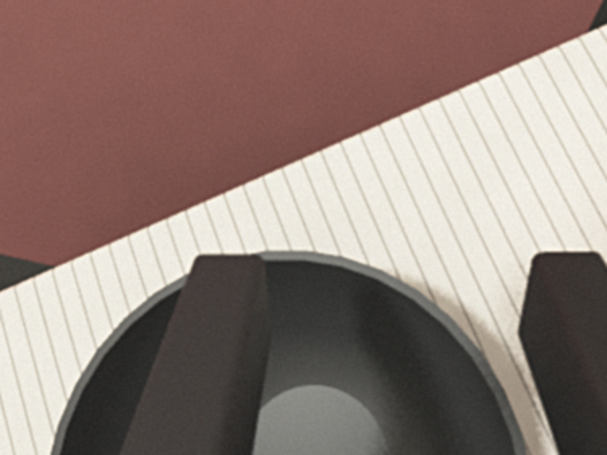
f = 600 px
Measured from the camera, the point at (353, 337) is 21.5 centimetres away.
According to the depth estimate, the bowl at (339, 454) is 21.7 centimetres from the camera.
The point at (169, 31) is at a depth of 66.5 centimetres.
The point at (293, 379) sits 22.6 centimetres from the camera.
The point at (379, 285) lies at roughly 18.3 centimetres from the camera.
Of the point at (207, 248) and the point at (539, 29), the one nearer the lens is the point at (207, 248).
